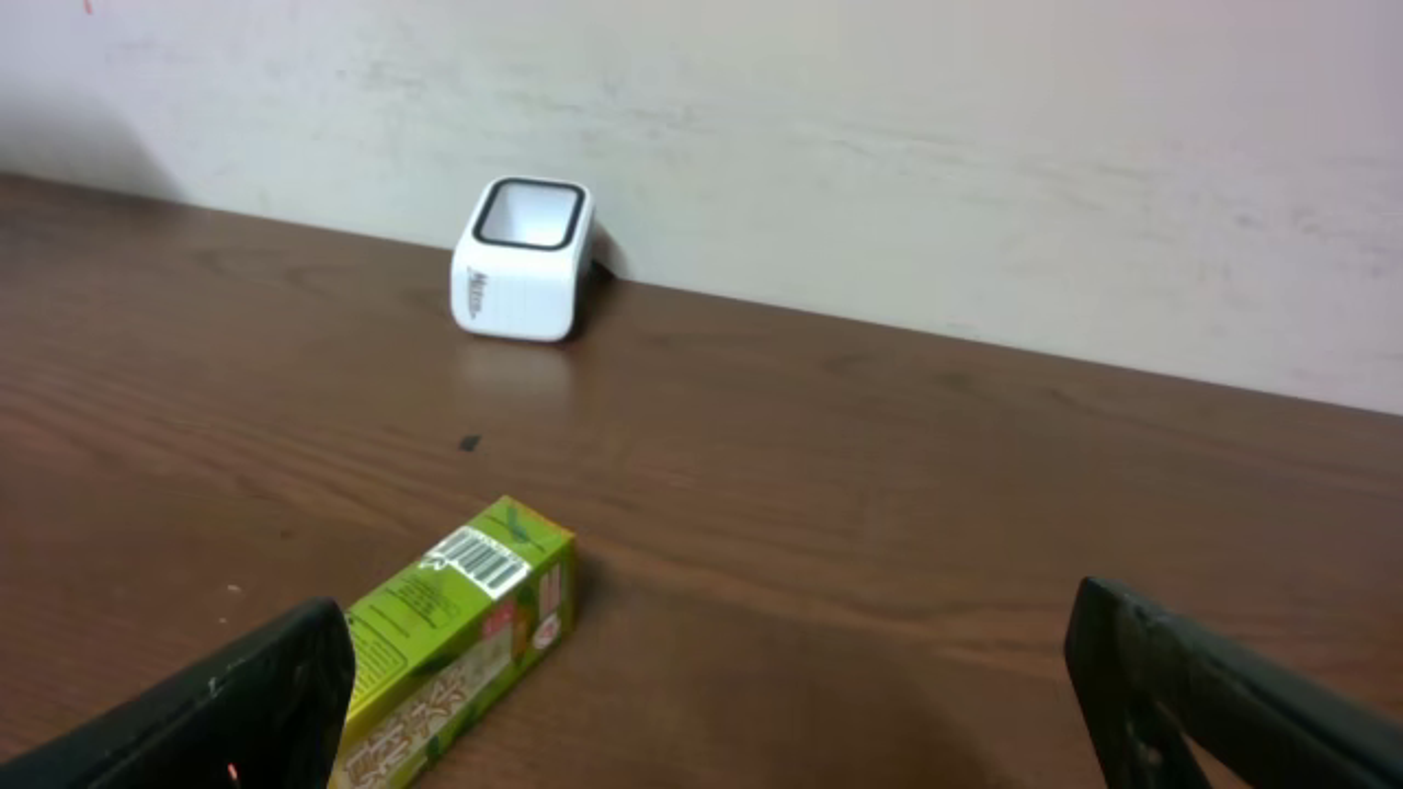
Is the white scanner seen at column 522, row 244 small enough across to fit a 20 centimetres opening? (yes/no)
yes
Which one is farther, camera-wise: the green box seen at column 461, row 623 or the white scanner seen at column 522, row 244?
the white scanner
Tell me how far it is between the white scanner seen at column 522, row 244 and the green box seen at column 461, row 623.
12.6 inches
